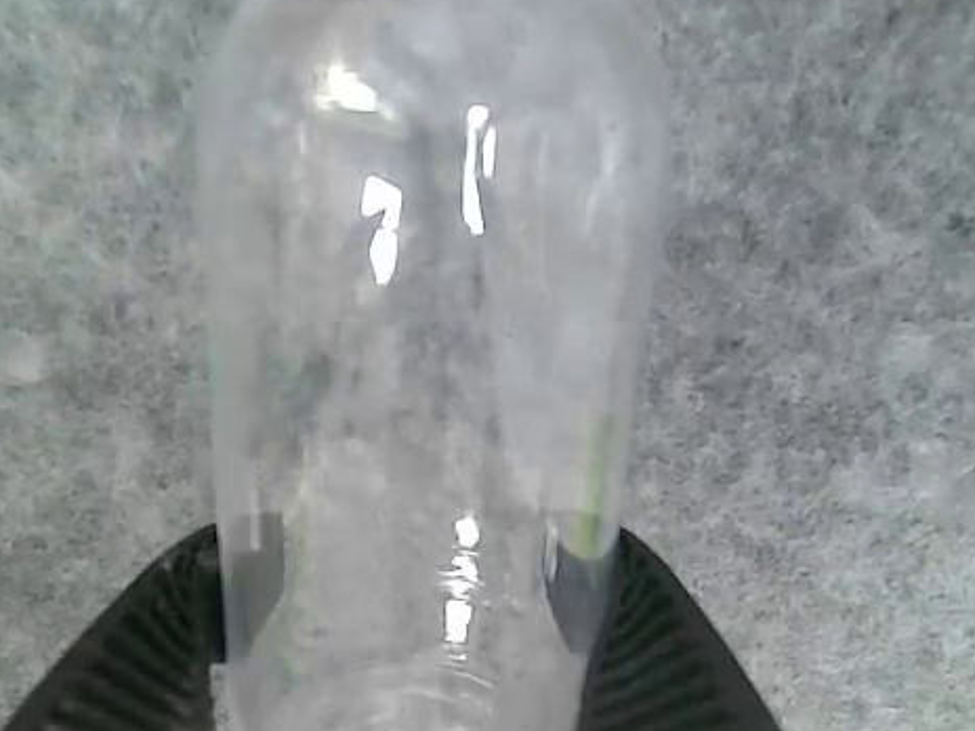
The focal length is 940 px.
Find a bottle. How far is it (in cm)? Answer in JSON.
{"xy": [431, 152], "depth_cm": 12.4}
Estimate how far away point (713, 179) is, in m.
0.142
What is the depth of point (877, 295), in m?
0.151
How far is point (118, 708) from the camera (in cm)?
9.1
